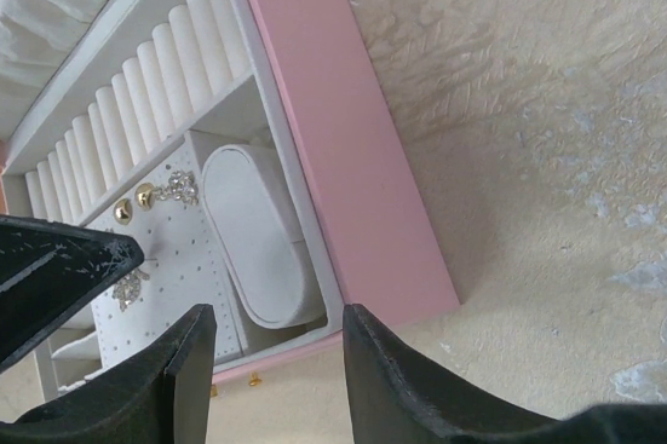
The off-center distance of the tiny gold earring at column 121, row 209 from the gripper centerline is 3.1 in left.
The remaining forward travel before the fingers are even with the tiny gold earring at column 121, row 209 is 3.9 in.
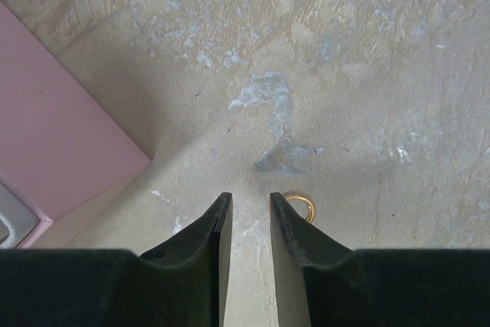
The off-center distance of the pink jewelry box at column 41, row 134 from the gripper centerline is 3.3 in left.
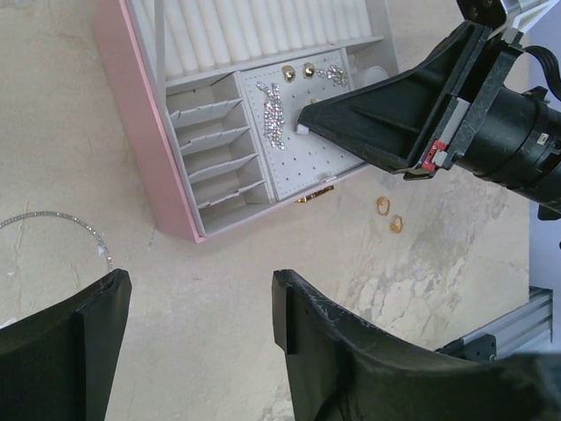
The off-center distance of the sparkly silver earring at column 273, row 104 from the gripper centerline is 1.7 in right.
